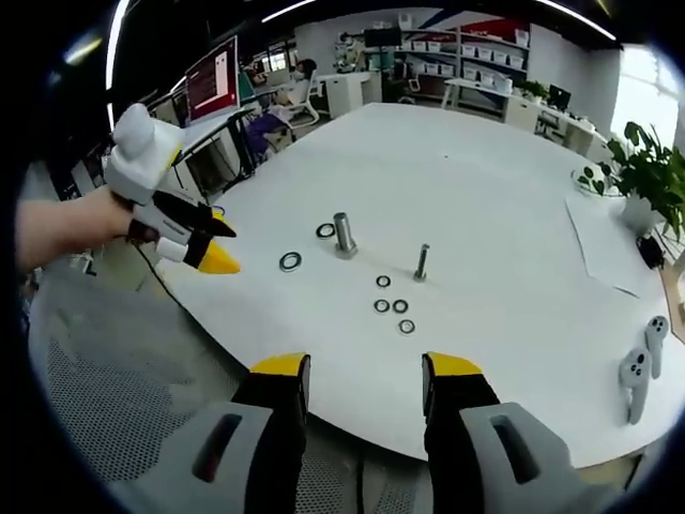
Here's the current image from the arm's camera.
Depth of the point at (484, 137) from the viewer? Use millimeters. Close to 614 mm.
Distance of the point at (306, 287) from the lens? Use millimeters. 299 mm, roughly.
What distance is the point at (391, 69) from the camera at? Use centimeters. Roughly 316.9 cm.
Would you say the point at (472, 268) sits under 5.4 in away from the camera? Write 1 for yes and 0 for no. 0
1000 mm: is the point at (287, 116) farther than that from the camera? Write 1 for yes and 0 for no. 1
